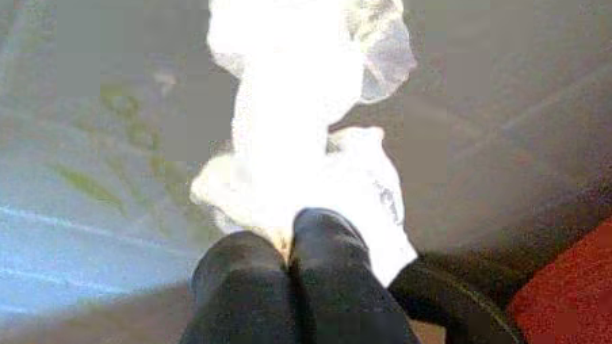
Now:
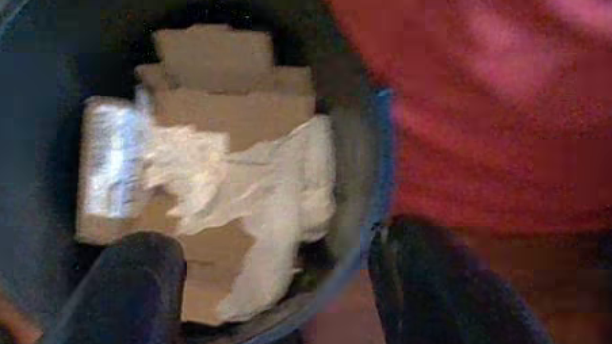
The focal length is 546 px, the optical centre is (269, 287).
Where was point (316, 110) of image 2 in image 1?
out of view
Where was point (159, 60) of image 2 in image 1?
hidden
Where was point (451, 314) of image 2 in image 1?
on the gripper
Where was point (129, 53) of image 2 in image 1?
hidden
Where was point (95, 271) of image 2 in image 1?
on the gripper
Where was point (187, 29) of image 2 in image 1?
hidden
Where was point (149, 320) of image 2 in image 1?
on the gripper
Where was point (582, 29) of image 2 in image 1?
out of view
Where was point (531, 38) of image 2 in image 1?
out of view
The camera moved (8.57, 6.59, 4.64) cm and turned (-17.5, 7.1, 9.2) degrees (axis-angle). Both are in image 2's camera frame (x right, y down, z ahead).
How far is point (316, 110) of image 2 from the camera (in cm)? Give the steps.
Match in image 1: out of view, so can't triangulate
Depth by eye ≈ 46.3 cm
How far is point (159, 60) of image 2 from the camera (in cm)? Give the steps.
Match in image 1: hidden, so can't triangulate
Depth by eye ≈ 47.4 cm
